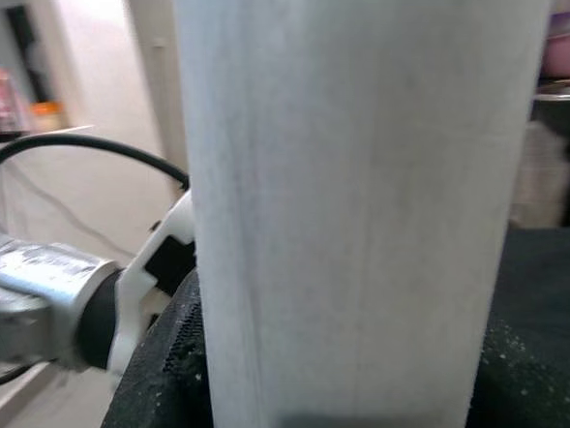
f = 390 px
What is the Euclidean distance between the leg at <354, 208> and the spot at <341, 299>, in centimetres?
1.3 centimetres
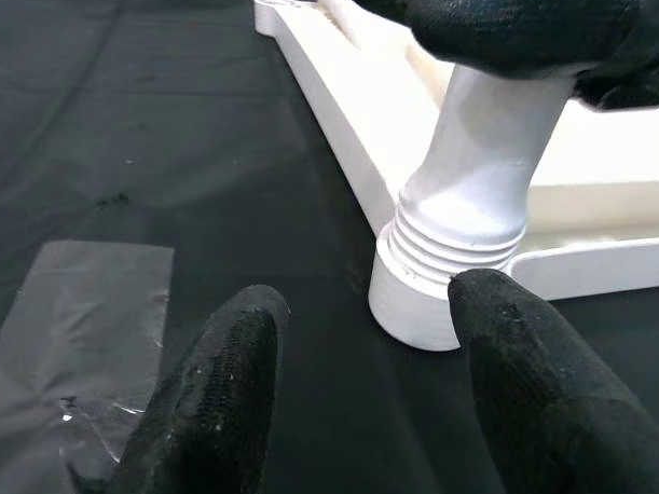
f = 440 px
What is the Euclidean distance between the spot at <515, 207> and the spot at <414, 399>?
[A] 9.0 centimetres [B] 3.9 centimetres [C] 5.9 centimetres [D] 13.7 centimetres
A
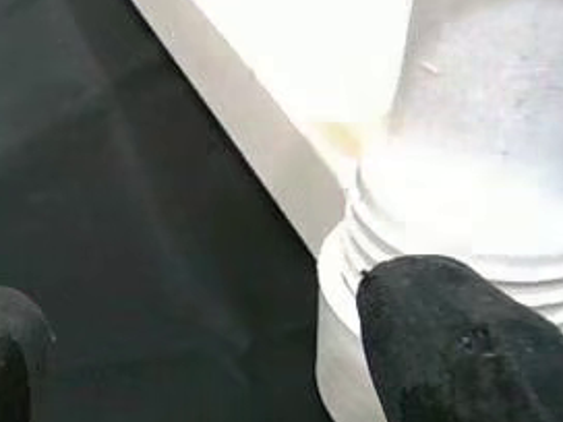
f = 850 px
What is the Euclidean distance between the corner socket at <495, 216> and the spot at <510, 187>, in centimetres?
0.5 centimetres
